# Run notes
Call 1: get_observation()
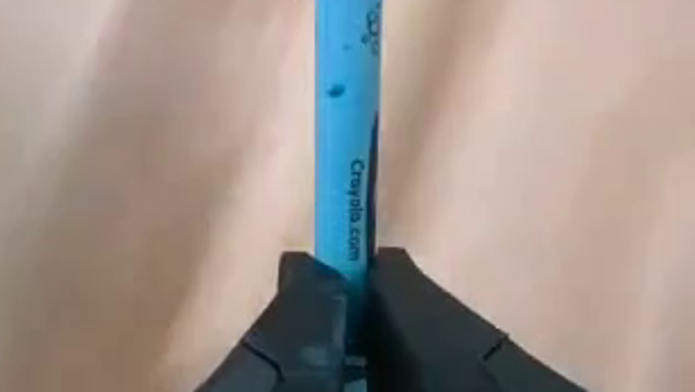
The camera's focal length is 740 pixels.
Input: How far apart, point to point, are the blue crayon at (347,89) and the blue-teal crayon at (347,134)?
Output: 0.2 in
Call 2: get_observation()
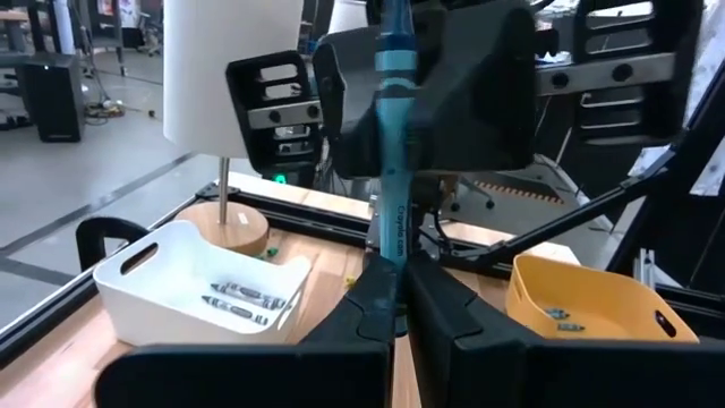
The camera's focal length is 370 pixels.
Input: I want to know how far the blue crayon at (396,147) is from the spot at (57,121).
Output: 147.4 in
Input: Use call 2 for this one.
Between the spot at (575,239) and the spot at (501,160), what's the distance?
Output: 118.6 in
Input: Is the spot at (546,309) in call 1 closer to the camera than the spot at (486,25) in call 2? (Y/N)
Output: N
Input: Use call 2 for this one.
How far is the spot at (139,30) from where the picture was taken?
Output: 209.5 in
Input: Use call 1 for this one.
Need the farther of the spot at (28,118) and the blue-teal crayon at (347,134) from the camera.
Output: the spot at (28,118)
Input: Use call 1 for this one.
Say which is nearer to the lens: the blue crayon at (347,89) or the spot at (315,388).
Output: the spot at (315,388)
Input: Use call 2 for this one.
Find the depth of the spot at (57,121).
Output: 112.7 in
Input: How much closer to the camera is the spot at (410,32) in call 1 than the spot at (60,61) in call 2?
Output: 103.2 in
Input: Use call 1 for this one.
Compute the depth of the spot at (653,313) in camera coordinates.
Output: 8.5 in
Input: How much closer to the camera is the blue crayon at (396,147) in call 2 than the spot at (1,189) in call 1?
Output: 2.3 in
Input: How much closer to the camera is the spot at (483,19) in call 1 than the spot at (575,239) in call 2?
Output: 99.4 in
